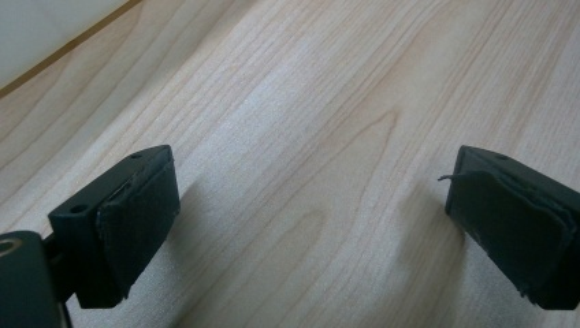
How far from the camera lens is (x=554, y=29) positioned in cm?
12.9

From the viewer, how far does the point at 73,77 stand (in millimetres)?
118

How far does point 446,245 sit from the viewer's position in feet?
0.303

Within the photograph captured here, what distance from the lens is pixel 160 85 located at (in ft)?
0.383

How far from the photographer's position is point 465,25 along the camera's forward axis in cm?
13.0

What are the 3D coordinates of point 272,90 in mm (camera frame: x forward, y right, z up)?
(116, -6, 28)

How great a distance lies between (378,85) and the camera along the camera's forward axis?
0.383 ft

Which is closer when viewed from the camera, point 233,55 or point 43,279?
point 43,279

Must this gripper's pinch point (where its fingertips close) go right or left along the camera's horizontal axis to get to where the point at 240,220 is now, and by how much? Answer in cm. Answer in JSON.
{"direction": "left", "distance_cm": 2.6}

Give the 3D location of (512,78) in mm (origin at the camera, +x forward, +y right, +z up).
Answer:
(118, 90, 34)

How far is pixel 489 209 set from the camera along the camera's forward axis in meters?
0.071

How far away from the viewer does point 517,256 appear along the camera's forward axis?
6.3 cm

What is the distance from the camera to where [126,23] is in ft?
0.426

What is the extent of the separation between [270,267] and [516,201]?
0.065 meters

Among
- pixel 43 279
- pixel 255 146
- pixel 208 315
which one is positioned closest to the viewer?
pixel 43 279

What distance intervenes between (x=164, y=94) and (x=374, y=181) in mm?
85

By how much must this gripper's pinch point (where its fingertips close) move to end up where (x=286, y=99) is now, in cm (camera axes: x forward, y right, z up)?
(0.2, -1.1, 3.1)

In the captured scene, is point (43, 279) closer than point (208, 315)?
Yes

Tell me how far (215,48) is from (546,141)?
0.132m

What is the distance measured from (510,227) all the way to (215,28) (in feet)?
0.417

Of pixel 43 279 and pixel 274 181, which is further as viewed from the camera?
pixel 274 181

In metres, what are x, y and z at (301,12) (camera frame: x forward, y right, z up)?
(0.133, 0.006, 0.068)

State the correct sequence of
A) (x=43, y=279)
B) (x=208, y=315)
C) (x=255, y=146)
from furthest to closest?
(x=255, y=146) > (x=208, y=315) > (x=43, y=279)

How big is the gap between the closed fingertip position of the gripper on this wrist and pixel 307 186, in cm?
1.3

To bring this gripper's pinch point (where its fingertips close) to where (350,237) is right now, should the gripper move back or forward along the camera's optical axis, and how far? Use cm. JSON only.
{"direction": "back", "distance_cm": 1.9}

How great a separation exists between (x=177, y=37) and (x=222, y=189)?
7.3 cm

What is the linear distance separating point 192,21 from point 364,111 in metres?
0.086
